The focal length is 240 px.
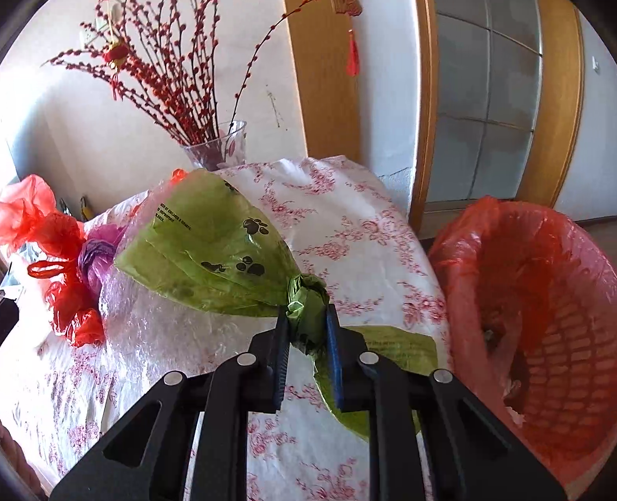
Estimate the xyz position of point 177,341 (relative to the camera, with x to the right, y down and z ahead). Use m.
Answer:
(-0.090, 0.062, 0.141)

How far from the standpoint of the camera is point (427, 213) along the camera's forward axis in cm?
124.4

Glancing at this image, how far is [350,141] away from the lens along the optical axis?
0.670 meters

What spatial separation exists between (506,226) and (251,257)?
0.237 meters

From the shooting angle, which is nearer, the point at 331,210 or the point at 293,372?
the point at 293,372

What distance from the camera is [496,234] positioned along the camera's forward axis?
0.571 ft

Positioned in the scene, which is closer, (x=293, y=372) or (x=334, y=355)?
(x=334, y=355)

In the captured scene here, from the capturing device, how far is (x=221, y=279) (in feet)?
0.402

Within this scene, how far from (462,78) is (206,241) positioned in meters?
1.239

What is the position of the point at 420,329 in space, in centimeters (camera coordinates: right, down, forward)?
(7.3, 5.2, 14.0)

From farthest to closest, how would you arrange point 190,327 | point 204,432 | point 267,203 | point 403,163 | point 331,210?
point 403,163 → point 267,203 → point 331,210 → point 190,327 → point 204,432

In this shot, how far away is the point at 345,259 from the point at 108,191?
3.383 ft

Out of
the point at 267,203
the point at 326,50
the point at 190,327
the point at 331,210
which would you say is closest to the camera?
the point at 190,327

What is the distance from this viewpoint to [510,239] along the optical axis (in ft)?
0.638

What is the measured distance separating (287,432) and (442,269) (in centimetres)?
15.3

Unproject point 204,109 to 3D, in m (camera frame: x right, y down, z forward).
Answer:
(-0.187, -0.254, 0.353)

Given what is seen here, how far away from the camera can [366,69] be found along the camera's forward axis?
0.520 metres

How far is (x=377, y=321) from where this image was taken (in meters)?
0.150

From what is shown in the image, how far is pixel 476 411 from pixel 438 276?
0.437ft

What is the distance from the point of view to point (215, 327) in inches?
6.17

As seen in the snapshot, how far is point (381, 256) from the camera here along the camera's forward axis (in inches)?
7.41

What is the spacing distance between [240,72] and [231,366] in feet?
2.315

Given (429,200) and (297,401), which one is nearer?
(297,401)
